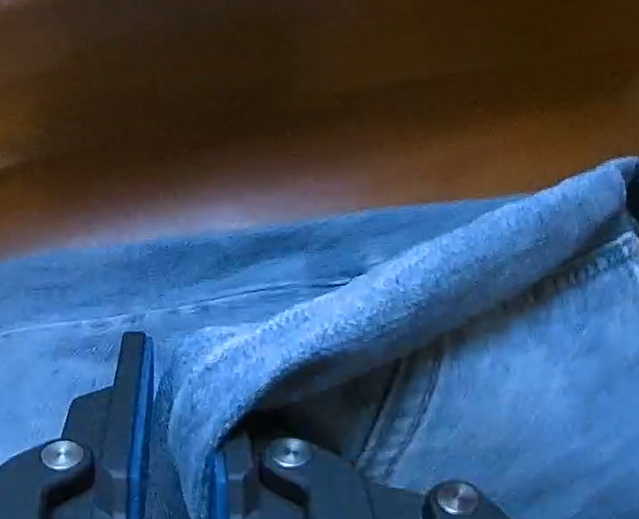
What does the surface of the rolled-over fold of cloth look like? It looks slightly fuzzy, with a mottled light blue texture.
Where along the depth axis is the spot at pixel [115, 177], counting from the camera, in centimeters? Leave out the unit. 21.2
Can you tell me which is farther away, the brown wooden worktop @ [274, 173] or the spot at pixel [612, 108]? spot at pixel [612, 108]
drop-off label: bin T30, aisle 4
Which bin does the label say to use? The label says bin T30.
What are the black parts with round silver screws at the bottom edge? the gripper's jaws
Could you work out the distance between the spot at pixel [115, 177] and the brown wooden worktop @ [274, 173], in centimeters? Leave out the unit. 6.7
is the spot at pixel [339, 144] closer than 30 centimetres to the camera Yes.
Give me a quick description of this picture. A dark two-jaw gripper is at a folded piece of blue fabric lying on a shiny brown surface.
